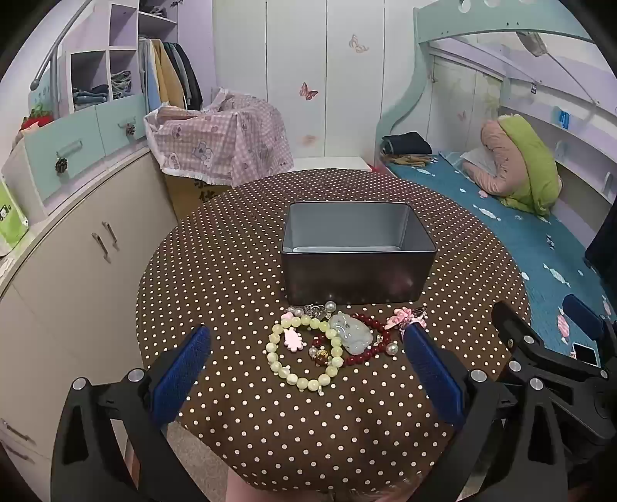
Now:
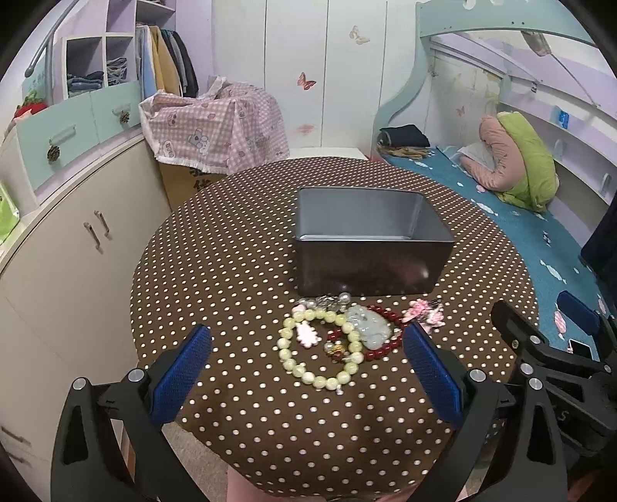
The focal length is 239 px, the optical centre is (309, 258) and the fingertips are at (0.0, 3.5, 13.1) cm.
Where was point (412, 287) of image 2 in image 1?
[396, 295]
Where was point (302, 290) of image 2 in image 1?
[291, 299]
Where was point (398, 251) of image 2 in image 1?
[383, 262]
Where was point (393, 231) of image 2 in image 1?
[381, 242]
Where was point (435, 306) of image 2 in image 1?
[419, 313]
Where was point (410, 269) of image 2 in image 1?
[395, 279]
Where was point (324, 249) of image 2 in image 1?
[311, 261]
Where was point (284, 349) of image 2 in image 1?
[272, 352]
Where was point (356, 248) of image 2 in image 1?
[342, 259]
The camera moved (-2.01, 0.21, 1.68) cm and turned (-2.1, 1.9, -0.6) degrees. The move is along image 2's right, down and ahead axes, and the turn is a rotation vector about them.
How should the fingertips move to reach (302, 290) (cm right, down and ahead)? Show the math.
In image 1: (291, 299)
Lens distortion: small
With the camera's turn undone = (291, 299) rotated by (2.1, -1.9, 0.6) degrees = (283, 290)
Shift in x = 283 - 302 = -19 px
Pixels from centre = 283 - 309 = -26 px
Depth = (focal length · move right - pixels from centre · move ahead) / shift = (239 · (-2.01) - (-26) · 1.68) / (-19) = (-480.39 - (-43.68)) / (-19) = -436.71 / (-19) = 23.0 cm
Right of the camera = (x - centre x) · depth / focal length = (302 - 309) · 23.0 / 239 = -0.7 cm
Down from the camera = (y - centre y) · depth / focal length = (290 - 258) · 23.0 / 239 = 3.1 cm
From the fingertips = (right, down, depth) - fingertips = (-0.7, 3.1, 23.0) - (0.0, 3.5, 13.1) = (-0.7, -0.4, 9.9) cm
Between the fingers? no
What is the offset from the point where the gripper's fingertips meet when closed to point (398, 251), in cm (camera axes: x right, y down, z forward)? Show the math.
In image 1: (383, 262)
Lens distortion: too large to triangulate
Depth ≈ 19.1 cm
Right of the camera ≈ 7.6 cm
Down from the camera ≈ -0.6 cm
From the fingertips = (right, down, depth) - fingertips = (7.6, -0.6, 19.1) - (0.0, 3.5, 13.1) = (7.6, -4.1, 6.0) cm
Between the fingers? no
